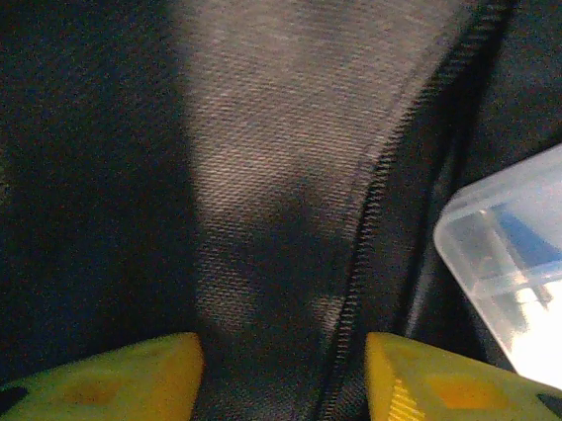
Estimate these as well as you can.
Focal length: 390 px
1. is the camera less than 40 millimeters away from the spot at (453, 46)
No
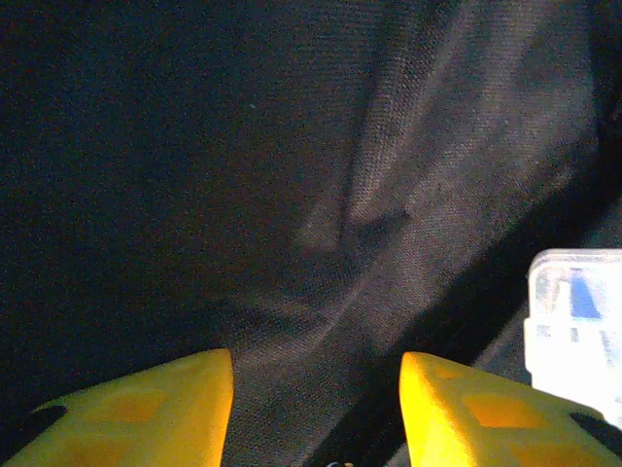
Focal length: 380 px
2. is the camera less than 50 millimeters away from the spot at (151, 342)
No
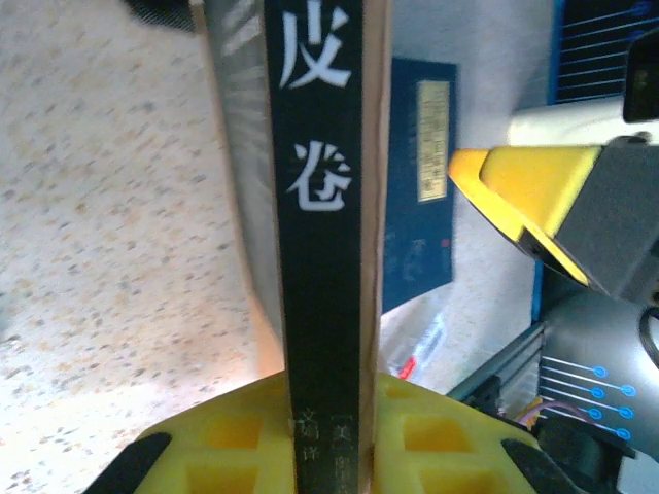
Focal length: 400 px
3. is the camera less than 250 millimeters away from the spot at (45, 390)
Yes
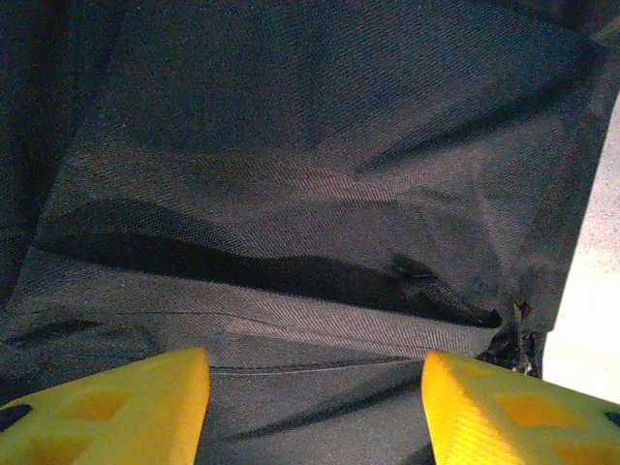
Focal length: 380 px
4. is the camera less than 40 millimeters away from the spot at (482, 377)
No
